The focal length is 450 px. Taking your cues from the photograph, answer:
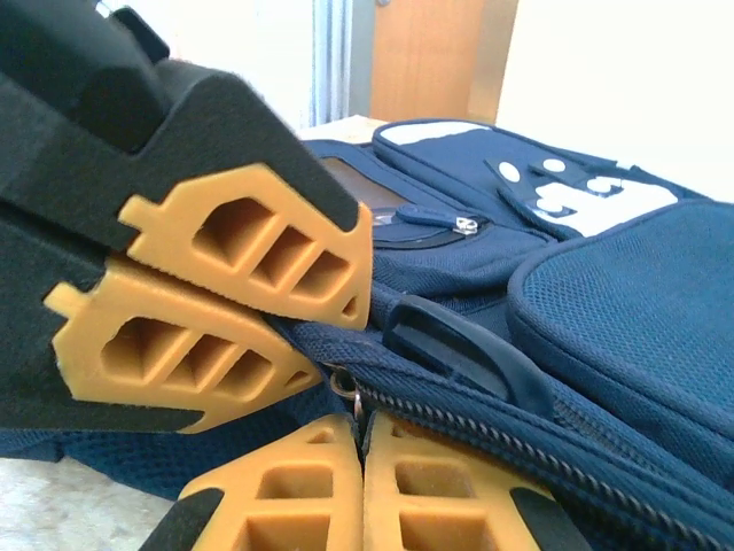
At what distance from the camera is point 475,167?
29.2 cm

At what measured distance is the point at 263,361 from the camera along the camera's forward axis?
9.1 cm

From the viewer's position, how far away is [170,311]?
0.07 meters

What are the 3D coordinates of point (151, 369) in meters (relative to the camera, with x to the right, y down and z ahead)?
(-0.034, 0.015, 0.072)

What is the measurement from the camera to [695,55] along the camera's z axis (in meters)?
0.48

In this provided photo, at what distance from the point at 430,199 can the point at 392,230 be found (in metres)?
0.05

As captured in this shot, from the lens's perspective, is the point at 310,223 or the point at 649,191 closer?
the point at 310,223

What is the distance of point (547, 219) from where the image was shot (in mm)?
237

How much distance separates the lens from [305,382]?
0.10m

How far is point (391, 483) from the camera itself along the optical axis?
65 millimetres

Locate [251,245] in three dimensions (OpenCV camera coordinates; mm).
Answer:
(-18, -4, 71)

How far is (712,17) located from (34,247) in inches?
24.49

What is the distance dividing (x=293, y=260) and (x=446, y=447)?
4.1 centimetres

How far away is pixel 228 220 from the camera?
0.234 feet

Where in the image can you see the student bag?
(596, 288)

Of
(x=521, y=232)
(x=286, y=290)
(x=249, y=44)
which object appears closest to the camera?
(x=286, y=290)

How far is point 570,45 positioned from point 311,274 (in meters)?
0.59

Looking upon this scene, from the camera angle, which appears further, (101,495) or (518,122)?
(518,122)
